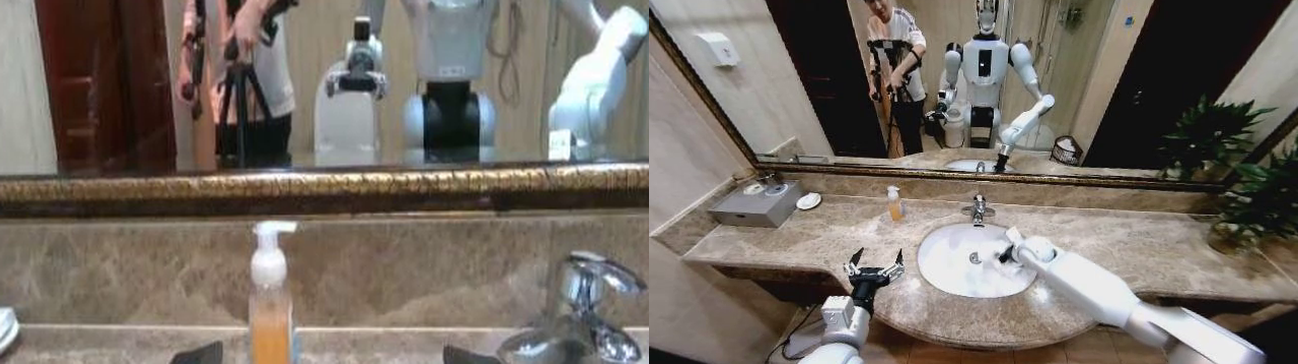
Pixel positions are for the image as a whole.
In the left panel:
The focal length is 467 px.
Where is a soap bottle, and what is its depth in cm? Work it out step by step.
Location: (271, 334)
Opposite edges: (248, 313), (292, 311)
Size in the image = √((292 - 248)² + (313 - 311)²) = 44 px
True size ≈ 4.8 cm
Depth = focal length × true size / size in the image = 467 × 4.8 / 44 = 50.9 cm
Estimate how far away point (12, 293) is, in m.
0.669
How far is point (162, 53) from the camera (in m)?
1.856
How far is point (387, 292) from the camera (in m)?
0.615
